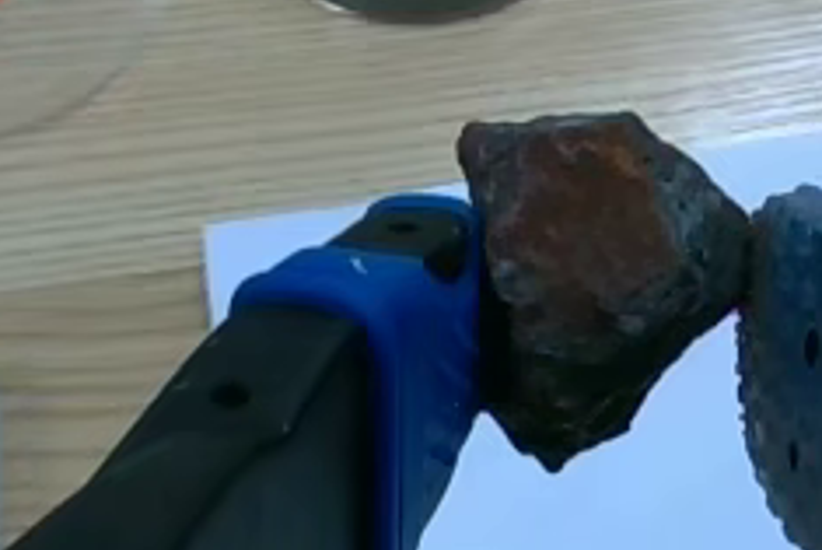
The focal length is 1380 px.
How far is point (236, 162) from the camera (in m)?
0.30
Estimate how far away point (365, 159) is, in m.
0.30
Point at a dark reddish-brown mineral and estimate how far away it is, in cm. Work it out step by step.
Pixel: (613, 243)
Opposite edges: (491, 298), (745, 272)
Size in pixels = √((745 - 491)² + (298 - 272)²) = 255 px
Real size ≈ 2.3 cm
Distance from the camera = focal length · real size / size in pixels = 1380 · 2.3 / 255 = 12.4 cm
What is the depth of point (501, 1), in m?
0.33
